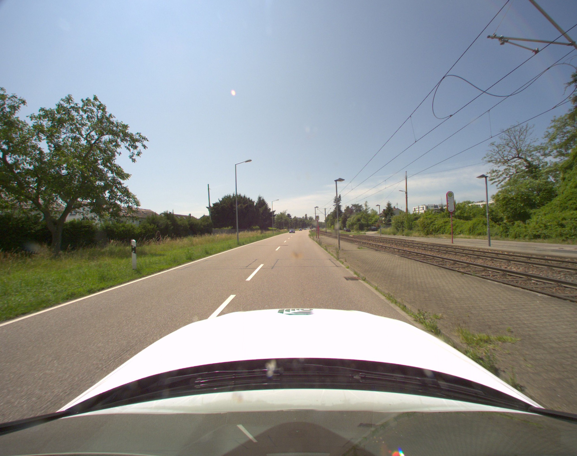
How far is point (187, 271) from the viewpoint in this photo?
26.2 feet

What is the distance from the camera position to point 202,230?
37877 mm

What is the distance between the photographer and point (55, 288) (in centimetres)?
541

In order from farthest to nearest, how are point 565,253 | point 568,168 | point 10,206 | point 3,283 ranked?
1. point 568,168
2. point 10,206
3. point 565,253
4. point 3,283

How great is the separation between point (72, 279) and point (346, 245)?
50.0 ft

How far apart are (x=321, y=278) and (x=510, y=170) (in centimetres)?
3650

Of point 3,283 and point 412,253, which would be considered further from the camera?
point 412,253

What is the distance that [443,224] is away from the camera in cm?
2812

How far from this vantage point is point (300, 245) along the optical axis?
1954 centimetres

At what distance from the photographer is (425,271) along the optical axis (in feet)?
21.9

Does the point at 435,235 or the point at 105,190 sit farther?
the point at 435,235

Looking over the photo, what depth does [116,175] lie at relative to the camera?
1598 centimetres

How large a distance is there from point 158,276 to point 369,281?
6.90m

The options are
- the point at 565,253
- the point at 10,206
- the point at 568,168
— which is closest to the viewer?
the point at 565,253

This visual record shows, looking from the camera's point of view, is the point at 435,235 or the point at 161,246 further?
the point at 435,235

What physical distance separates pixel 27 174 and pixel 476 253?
2445 centimetres

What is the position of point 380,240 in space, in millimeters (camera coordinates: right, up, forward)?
(10516, -1589, 25648)

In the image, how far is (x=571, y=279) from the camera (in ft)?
20.2

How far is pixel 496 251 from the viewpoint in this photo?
11701 millimetres

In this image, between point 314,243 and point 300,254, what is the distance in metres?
9.32

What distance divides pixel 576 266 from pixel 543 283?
11.8 ft

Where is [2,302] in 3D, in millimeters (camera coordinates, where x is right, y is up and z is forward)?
(-6266, -1602, 4662)

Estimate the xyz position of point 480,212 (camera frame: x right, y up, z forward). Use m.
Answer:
(46.33, 3.46, 53.25)
